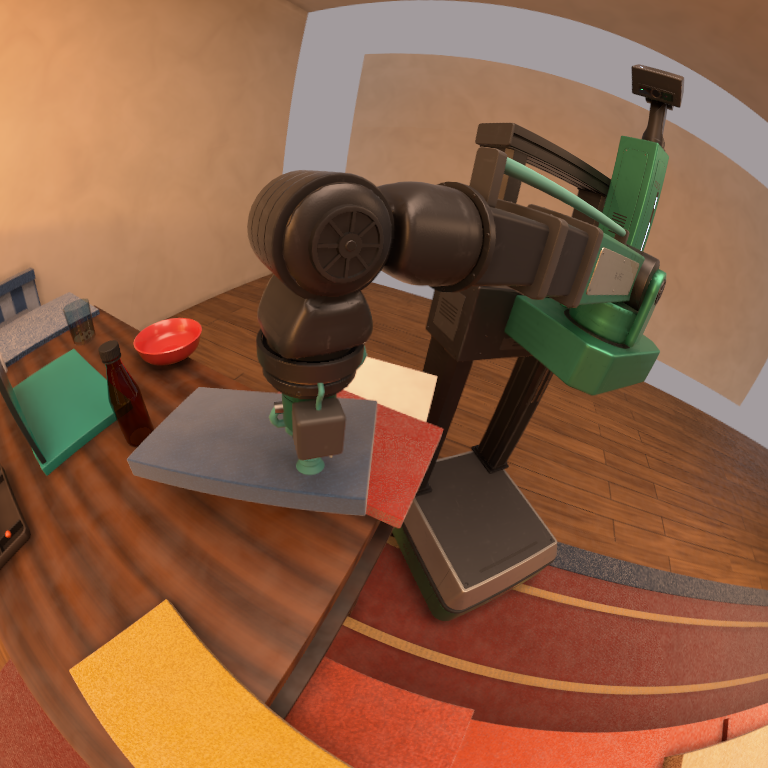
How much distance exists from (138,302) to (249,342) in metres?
0.974

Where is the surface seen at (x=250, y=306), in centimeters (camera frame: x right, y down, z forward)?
(-112.3, -65.2, 254.9)

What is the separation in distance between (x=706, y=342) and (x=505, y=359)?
3441mm

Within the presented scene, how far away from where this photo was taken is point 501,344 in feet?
2.259

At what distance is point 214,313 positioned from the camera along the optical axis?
7.785 ft

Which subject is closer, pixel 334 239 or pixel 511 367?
pixel 334 239

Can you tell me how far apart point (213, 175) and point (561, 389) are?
126.84 inches

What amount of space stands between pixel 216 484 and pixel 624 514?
1869 millimetres

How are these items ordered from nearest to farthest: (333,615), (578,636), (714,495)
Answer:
(333,615), (578,636), (714,495)

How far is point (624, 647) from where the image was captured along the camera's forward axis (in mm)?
726

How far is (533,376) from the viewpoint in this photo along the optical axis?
922 mm

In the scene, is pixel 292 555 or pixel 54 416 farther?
pixel 54 416

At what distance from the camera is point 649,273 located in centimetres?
41.4

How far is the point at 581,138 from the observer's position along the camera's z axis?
2507 mm

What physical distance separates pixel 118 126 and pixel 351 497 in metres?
2.493

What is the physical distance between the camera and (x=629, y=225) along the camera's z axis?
0.542 m

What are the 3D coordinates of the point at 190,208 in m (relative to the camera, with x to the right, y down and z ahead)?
(-1.504, -1.364, 1.982)

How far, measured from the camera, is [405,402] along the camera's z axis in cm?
57.4

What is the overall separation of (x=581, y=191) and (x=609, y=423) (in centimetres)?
188.7

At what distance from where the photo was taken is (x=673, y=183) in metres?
2.226

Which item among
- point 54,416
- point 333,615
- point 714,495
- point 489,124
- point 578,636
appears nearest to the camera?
point 333,615

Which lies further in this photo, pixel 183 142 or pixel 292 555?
pixel 183 142

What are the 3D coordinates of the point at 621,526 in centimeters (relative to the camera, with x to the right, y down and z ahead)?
(120.5, 72.3, 124.6)
